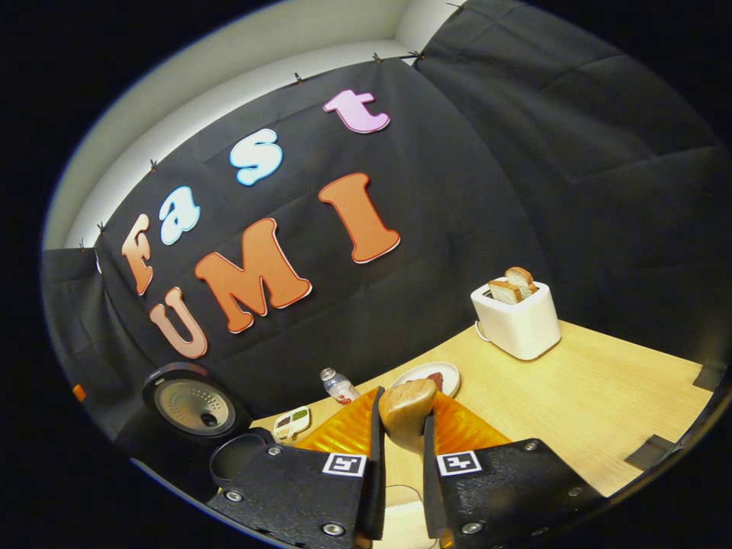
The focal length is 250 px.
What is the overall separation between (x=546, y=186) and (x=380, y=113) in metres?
0.653

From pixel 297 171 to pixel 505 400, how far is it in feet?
2.965

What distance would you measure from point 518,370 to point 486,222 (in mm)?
562

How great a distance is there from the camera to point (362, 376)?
794 mm

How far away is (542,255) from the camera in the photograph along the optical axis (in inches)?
29.96

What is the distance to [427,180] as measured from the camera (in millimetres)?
731

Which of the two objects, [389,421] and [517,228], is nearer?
[389,421]

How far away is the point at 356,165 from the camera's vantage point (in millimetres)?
726

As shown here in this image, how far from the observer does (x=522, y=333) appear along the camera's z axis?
0.404 metres

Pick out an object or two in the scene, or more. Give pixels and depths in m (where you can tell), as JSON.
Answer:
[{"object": "plate", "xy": [450, 378], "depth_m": 0.516}, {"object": "white toaster", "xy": [518, 320], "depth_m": 0.399}, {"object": "wooden table", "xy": [595, 396]}, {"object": "wooden spoon", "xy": [408, 408], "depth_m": 0.098}, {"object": "rice cooker", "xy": [238, 457]}, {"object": "small dish", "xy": [292, 422], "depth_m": 0.645}]

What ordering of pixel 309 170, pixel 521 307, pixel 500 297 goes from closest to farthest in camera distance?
pixel 521 307, pixel 500 297, pixel 309 170

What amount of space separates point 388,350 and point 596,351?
0.630 metres

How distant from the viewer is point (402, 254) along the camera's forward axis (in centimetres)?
75.5

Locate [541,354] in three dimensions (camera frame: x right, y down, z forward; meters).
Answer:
(0.380, 0.201, 0.407)

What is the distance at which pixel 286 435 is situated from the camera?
0.570m

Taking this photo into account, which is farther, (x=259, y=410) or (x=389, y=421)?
(x=259, y=410)

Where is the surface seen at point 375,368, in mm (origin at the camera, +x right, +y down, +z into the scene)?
(25, 371, 793)

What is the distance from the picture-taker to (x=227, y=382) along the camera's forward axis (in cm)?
81.4
